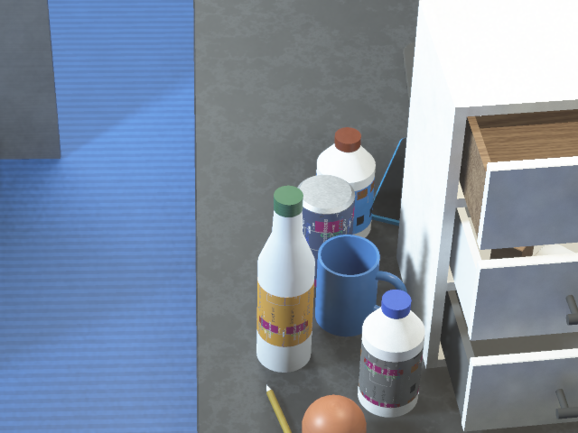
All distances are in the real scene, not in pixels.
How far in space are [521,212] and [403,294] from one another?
7.26 inches

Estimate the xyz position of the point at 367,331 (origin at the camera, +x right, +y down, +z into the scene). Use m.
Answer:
(0.081, 0.119, 1.764)

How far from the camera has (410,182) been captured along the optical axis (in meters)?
1.88

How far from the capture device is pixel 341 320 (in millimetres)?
1887

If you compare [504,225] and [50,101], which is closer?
[504,225]

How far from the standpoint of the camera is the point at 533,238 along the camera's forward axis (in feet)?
5.41

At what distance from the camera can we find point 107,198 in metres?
3.01

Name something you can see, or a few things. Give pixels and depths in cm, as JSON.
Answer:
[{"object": "mug", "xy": [349, 284], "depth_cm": 184.9}]

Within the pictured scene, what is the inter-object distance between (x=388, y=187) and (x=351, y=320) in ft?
0.83

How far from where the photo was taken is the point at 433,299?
180.3 centimetres

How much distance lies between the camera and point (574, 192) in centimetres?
161.5

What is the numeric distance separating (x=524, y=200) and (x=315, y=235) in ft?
1.15

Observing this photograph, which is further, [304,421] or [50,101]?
[50,101]

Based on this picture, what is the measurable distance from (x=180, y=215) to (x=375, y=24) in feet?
2.46

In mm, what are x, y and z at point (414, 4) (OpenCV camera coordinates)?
(175, -297, 2387)

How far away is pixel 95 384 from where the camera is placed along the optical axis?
105.43 inches

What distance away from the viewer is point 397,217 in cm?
204.1
